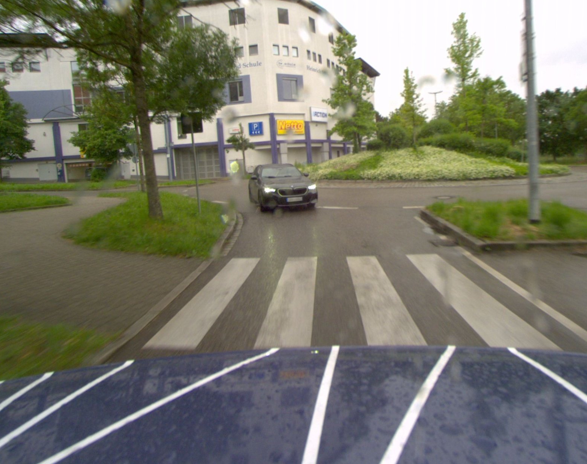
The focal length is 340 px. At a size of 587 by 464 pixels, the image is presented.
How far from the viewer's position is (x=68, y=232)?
9.31 m

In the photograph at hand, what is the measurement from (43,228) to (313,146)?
137 feet

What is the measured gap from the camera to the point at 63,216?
1213 centimetres

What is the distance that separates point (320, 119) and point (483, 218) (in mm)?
42616

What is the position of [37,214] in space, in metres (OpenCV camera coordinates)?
(-8.60, -0.73, 13.04)

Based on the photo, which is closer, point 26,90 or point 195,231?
point 195,231

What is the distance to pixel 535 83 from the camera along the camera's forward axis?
5.42 m

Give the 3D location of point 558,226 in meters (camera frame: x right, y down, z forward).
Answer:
(4.46, -0.06, 5.30)

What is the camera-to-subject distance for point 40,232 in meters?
9.43

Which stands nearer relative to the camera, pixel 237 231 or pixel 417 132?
pixel 237 231

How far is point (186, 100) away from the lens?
315 inches

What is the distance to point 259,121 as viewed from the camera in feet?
141

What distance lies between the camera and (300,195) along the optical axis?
36.2 ft

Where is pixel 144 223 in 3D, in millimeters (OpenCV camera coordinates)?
(-3399, -266, 8642)

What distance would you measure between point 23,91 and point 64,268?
5284 centimetres

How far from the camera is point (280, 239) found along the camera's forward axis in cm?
797

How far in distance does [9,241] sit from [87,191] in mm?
23120

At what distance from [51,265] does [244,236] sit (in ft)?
12.0

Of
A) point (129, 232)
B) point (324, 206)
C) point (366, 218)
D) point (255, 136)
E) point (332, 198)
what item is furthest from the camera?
point (255, 136)

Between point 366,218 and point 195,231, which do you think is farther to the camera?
point 366,218

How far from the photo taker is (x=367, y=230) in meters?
7.96

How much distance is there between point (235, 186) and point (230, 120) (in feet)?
79.6

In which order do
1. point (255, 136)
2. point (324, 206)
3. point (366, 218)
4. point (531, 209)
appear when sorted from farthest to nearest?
point (255, 136), point (324, 206), point (366, 218), point (531, 209)
